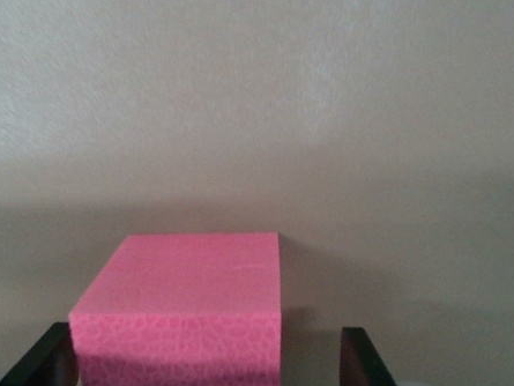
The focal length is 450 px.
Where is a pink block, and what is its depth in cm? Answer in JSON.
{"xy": [177, 324], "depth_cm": 12.4}
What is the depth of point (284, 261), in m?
0.186
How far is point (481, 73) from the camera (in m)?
0.166
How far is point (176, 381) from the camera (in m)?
0.129
